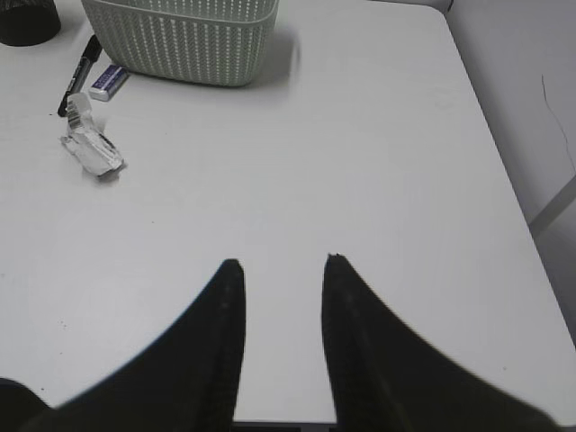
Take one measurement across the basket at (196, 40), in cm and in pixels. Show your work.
True span ~ 18.2 cm
Opposite edges: (101, 43), (267, 43)
Span in pixels = 267 - 101 = 166 px
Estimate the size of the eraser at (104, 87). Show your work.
True span ~ 4.8 cm
Opposite edges: (95, 99), (121, 67)
Span in pixels = sqrt((121 - 95)**2 + (99 - 67)**2) = 41 px
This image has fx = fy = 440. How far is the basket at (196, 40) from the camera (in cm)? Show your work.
Distance = focal length * true span / span in pixels = 440 * 18.2 / 166 = 48.2 cm
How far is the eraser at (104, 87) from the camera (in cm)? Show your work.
Distance = focal length * true span / span in pixels = 440 * 4.8 / 41 = 51.5 cm
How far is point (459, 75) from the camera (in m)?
0.571
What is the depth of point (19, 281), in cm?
34.9
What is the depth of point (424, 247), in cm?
40.3
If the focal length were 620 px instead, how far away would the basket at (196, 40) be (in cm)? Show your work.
Distance = focal length * true span / span in pixels = 620 * 18.2 / 166 = 68.0 cm
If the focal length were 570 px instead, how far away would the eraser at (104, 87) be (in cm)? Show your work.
Distance = focal length * true span / span in pixels = 570 * 4.8 / 41 = 66.7 cm
